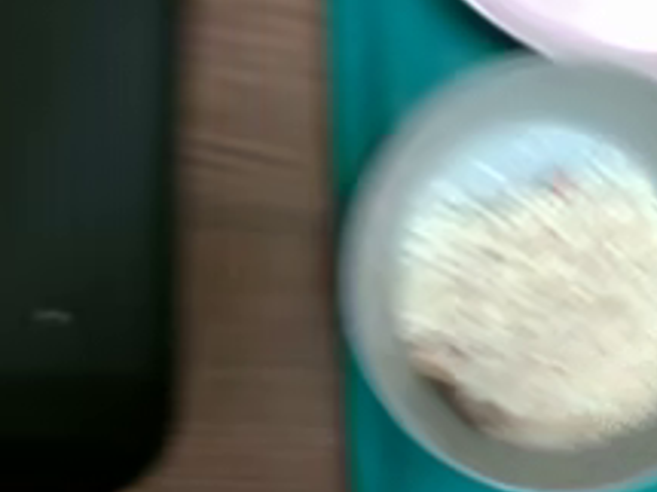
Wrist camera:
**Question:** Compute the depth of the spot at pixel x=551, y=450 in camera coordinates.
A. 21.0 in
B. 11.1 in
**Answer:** B.

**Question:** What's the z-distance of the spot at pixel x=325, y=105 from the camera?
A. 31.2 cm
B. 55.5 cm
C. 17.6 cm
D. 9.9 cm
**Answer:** A.

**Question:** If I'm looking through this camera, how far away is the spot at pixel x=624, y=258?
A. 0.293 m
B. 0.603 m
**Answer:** A.

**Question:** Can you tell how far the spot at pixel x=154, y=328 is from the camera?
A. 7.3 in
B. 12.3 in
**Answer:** B.

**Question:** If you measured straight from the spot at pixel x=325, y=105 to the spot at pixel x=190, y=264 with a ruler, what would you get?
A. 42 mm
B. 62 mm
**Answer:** B.

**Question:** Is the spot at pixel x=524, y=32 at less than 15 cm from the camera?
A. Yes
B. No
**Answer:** B.

